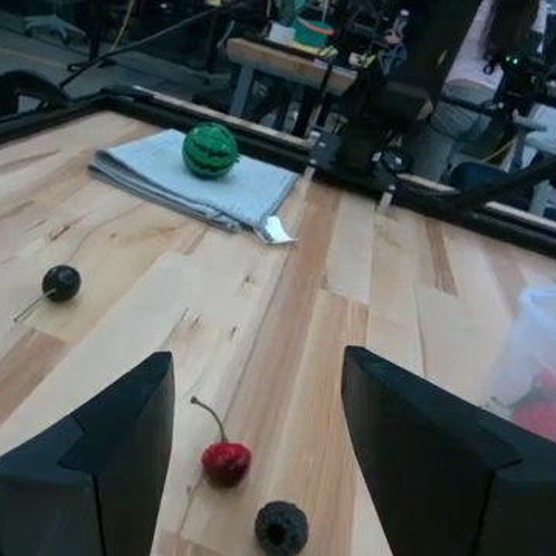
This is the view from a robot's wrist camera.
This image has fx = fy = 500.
What's the green striped ball at column 211, row 151's width?
Answer:
6 centimetres.
In this picture, how far from the camera is the red cherry at column 228, row 462?
Answer:
24 centimetres.
Please report the distance between the lens and the green striped ball at column 211, row 151.
Answer:
54 centimetres.
